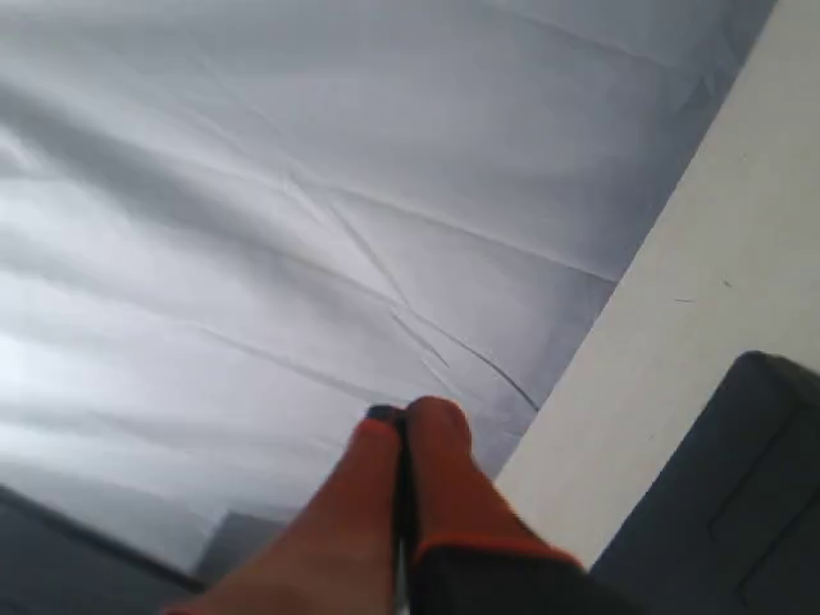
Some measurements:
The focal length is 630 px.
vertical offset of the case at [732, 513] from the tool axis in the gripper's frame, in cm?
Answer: 17.9 cm down
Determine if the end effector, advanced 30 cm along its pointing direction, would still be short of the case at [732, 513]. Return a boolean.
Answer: false
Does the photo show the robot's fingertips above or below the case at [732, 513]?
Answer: above
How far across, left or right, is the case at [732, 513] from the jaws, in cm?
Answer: 18.7 cm right
